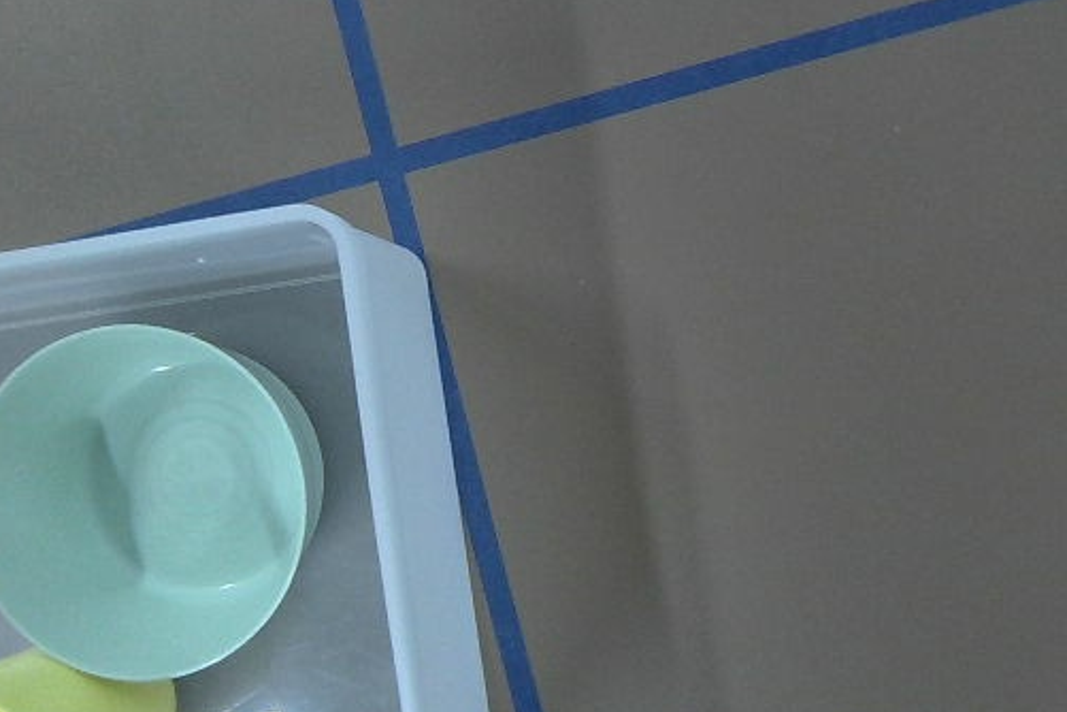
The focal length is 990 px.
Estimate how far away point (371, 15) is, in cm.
36.4
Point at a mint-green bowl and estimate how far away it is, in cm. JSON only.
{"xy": [135, 499], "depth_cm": 37.5}
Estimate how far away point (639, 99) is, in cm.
35.9
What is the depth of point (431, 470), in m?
0.33
